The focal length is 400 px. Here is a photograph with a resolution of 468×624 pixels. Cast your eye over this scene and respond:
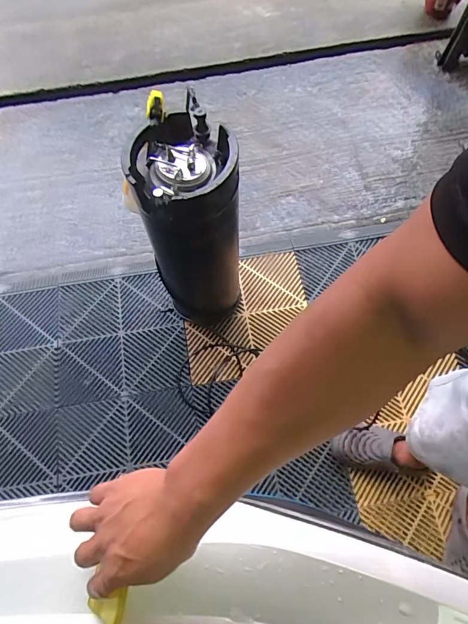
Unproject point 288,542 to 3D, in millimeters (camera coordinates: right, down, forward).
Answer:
(56, 235, 407)

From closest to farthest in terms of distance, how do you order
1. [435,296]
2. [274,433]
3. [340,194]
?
[435,296] → [274,433] → [340,194]

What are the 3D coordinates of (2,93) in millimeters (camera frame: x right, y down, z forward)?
(-1147, -1082, 1973)

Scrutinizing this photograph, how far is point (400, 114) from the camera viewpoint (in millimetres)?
1525

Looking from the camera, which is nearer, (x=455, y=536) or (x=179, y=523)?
(x=179, y=523)

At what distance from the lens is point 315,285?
1.239 meters

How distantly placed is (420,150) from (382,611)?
148.6cm

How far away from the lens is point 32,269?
4.431 ft

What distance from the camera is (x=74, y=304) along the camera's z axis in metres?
1.270

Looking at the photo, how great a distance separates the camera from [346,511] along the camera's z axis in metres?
1.023

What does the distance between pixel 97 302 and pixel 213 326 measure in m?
0.389

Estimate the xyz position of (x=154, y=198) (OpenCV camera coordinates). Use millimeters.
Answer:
(-143, -202, 712)

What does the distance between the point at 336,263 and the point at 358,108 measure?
0.721 m

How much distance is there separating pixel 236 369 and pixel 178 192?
0.597 meters

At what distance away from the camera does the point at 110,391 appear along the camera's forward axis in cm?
115.5

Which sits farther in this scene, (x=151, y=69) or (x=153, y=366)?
(x=151, y=69)

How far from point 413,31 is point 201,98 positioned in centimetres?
97.8

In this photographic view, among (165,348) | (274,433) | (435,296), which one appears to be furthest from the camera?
(165,348)

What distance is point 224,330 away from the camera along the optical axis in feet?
3.911

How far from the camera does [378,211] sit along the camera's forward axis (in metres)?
1.340

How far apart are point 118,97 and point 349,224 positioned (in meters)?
1.269

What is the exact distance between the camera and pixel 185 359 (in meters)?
1.173
